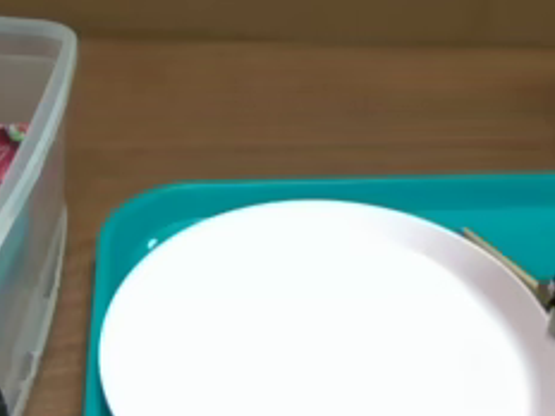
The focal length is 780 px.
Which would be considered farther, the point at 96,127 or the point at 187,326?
the point at 96,127

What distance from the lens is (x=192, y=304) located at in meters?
0.348

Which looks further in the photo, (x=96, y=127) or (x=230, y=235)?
(x=96, y=127)

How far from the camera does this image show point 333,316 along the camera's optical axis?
35.5cm

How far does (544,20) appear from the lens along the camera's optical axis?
2.118 feet

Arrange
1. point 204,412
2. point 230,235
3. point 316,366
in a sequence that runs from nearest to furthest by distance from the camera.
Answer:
1. point 204,412
2. point 316,366
3. point 230,235

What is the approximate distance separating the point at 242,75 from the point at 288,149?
0.353ft

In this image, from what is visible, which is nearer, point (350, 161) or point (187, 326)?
point (187, 326)

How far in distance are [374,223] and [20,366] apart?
0.569ft

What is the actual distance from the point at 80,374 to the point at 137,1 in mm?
348

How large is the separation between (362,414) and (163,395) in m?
0.076

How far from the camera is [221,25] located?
61.5 centimetres

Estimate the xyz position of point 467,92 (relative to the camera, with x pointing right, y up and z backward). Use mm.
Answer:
(146, 89, -578)

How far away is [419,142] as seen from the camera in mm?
508

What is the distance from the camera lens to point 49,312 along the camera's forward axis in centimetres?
34.5

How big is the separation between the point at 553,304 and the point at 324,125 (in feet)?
1.116

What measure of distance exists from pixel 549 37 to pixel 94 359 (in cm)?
50.5

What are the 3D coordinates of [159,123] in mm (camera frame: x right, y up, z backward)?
(-73, 54, -504)

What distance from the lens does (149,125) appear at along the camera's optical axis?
0.501 m

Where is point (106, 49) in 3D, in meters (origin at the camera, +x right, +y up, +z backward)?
(-0.123, 0.118, -0.586)

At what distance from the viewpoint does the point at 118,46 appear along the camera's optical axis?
592mm

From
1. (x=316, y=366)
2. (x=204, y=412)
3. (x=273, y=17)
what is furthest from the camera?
(x=273, y=17)

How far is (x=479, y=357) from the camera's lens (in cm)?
33.7
